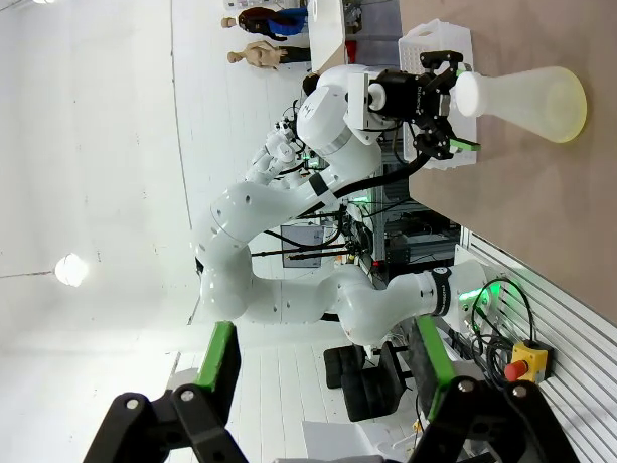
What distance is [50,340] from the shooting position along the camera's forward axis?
3714 millimetres

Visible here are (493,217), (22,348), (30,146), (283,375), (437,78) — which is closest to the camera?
(437,78)

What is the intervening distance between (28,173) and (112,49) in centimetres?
200.9

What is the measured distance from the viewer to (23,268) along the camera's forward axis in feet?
13.696

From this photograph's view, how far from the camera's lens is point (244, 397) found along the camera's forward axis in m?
2.949

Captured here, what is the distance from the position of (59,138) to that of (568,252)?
5096 millimetres

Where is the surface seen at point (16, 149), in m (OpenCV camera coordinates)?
(-3.955, -1.126, 3.737)

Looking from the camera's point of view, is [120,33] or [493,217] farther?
[120,33]

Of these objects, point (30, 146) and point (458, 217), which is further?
point (30, 146)

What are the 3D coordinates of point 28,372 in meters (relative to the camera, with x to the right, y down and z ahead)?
(-3.239, 1.625, 3.106)

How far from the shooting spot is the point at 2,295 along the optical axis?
3.975 m

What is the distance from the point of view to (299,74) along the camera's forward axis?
403.1 cm

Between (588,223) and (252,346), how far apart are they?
3555 millimetres

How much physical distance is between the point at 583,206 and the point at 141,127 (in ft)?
14.727

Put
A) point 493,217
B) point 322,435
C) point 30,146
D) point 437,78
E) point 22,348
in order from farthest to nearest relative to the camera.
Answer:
point 30,146
point 22,348
point 322,435
point 493,217
point 437,78

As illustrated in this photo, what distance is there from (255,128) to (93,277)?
9.871 ft

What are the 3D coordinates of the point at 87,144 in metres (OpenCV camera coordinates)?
(-2.788, -1.105, 3.938)

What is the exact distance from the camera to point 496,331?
0.790 metres

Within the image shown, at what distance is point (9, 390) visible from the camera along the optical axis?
278.5cm

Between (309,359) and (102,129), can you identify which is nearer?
(309,359)

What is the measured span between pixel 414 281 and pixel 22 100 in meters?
5.238

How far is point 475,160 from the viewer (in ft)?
2.111

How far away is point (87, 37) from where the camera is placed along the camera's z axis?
138.79 inches
